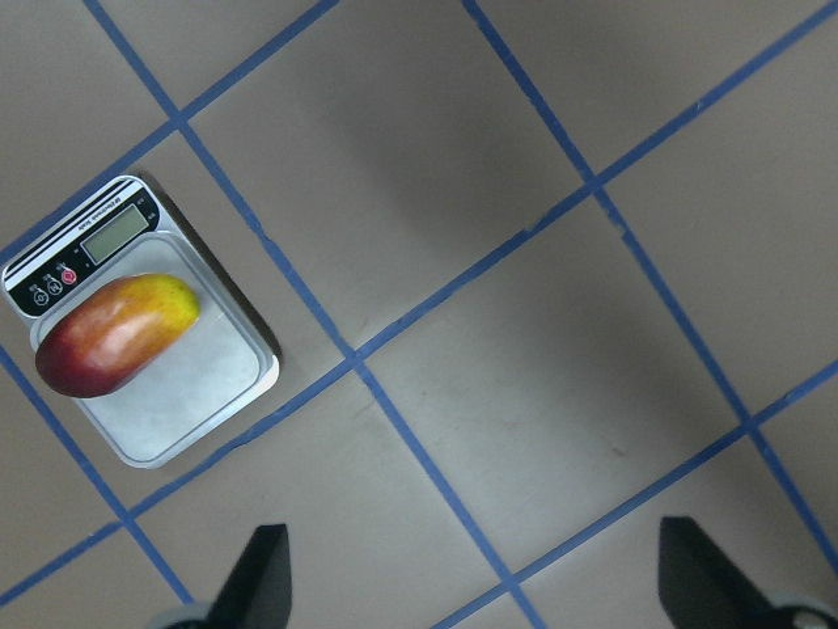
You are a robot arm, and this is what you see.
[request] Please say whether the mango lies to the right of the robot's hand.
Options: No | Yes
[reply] No
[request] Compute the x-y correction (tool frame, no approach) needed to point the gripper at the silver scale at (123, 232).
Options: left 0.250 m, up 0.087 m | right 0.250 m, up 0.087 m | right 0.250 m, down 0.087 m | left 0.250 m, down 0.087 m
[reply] left 0.250 m, up 0.087 m
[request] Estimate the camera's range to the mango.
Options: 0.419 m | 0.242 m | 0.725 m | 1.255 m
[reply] 0.419 m
